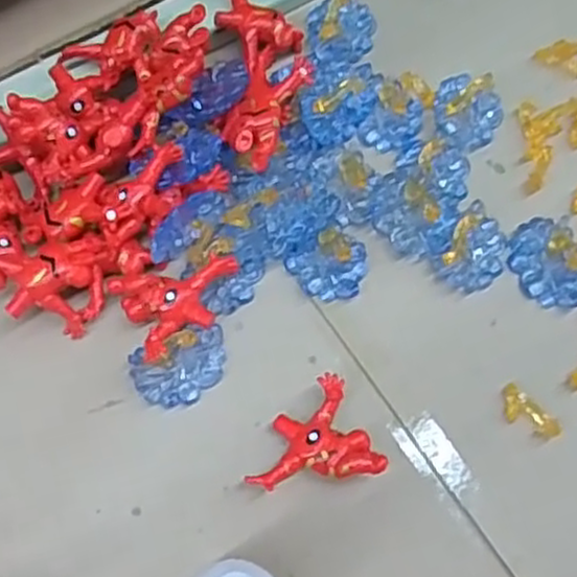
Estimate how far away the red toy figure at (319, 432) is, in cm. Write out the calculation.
Opposite edges: (245, 482), (387, 459)
Actual span ~ 5.3 cm
Span in pixels = sqrt((387 - 245)**2 + (482 - 459)**2) = 144 px
Focal length ~ 780 px
Depth = focal length * actual span / span in pixels = 780 * 5.3 / 144 = 28.7 cm
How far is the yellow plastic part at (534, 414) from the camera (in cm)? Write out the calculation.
Opposite edges: (502, 389), (557, 436)
Actual span ~ 2.7 cm
Span in pixels = sqrt((557 - 502)**2 + (436 - 389)**2) = 72 px
Depth = focal length * actual span / span in pixels = 780 * 2.7 / 72 = 29.2 cm
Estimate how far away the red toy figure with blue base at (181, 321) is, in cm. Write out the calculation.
Opposite edges: (167, 276), (167, 408)
Actual span ~ 5.1 cm
Span in pixels = 408 - 276 = 132 px
Depth = focal length * actual span / span in pixels = 780 * 5.1 / 132 = 30.1 cm
